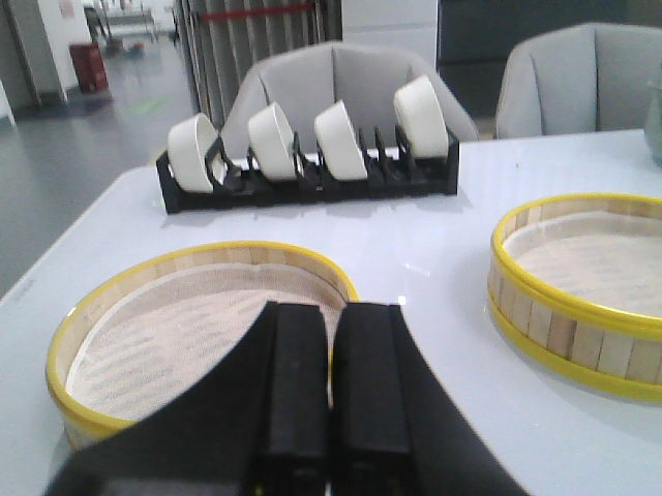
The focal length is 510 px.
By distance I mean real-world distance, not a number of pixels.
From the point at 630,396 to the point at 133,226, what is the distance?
1.886ft

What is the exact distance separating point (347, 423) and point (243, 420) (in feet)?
0.052

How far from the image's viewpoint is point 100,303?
1.366 ft

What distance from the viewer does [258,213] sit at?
26.95 inches

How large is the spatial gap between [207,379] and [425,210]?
1.941ft

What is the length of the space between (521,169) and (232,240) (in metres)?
0.440

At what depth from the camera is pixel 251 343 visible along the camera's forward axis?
3.80 inches

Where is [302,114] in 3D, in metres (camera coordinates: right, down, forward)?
(-0.058, -0.220, 1.005)

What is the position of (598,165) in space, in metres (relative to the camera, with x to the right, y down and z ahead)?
(0.394, -0.088, 0.756)

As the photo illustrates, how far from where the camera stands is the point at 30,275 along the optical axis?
1.877ft

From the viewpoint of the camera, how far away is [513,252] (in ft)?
1.556

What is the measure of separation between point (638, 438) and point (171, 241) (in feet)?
1.668

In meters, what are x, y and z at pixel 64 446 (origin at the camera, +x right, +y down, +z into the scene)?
(-0.186, 0.154, 0.355)

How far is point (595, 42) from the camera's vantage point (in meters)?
1.038

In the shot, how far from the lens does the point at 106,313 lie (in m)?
0.421

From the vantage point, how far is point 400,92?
2.242 ft

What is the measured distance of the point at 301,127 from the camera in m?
1.008

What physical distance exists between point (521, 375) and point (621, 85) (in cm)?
85.1

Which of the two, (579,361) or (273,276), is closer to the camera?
(579,361)

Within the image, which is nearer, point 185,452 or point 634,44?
point 185,452

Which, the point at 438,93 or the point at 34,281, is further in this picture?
the point at 438,93

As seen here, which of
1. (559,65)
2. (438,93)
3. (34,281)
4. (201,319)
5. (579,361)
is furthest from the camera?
(559,65)

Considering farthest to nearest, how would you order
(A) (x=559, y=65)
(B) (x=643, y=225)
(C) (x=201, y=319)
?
(A) (x=559, y=65), (B) (x=643, y=225), (C) (x=201, y=319)
